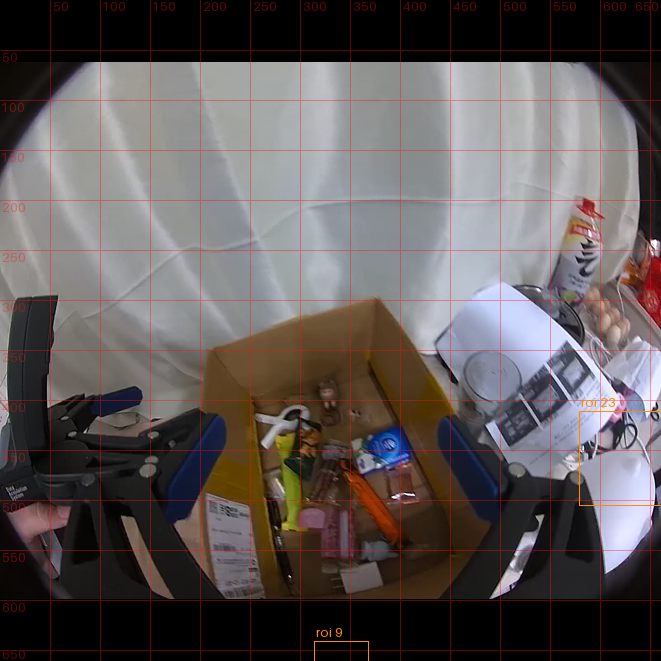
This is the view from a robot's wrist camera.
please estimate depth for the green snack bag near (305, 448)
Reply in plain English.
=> I'd estimate 0.322 meters.
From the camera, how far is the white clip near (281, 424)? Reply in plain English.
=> About 0.370 meters from the camera.
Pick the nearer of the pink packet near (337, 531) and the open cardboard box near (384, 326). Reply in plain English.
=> The pink packet is closer to the camera.
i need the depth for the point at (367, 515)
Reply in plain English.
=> I'd estimate 0.265 meters.
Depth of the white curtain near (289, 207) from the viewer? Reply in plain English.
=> About 0.247 meters.
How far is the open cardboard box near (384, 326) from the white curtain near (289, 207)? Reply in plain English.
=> Approximately 0.184 meters.
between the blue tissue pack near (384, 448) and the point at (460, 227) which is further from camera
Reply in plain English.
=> It's the blue tissue pack near (384, 448).
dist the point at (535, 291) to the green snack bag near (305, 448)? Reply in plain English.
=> I'd say 0.463 meters.
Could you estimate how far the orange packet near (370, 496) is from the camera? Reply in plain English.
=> Roughly 0.276 meters.
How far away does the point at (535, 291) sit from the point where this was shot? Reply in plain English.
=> The camera is 0.337 meters from the point at (535, 291).
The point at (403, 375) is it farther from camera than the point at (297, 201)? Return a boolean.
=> True
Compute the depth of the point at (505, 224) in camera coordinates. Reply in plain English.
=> Approximately 0.269 meters.
